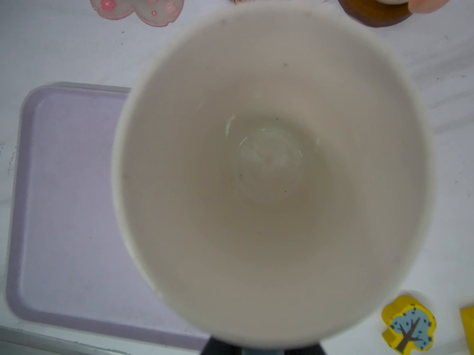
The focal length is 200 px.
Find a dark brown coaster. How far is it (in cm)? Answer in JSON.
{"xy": [375, 14], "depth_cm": 22.2}
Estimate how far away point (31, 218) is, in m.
0.25
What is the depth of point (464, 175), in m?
0.23
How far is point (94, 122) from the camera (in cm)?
24.5
